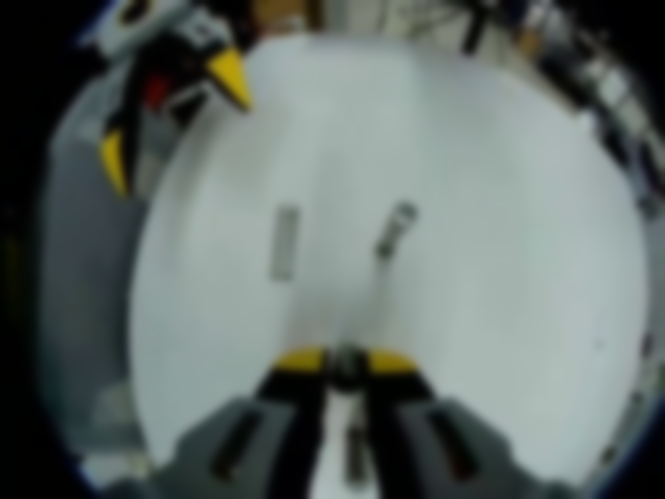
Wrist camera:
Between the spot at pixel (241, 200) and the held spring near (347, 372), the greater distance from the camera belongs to the spot at pixel (241, 200).
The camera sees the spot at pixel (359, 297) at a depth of 14.4 cm.
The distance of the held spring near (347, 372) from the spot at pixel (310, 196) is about 12.4 cm.
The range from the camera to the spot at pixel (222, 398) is 12.8 cm.
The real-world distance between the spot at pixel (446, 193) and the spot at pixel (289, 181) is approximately 12.8 cm.
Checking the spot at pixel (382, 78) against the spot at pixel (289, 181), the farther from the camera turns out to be the spot at pixel (382, 78).
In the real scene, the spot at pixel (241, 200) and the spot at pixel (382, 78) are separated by 21.3 cm, point to point.
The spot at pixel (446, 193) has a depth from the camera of 16.0 cm.
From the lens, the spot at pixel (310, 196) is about 16.2 cm away.
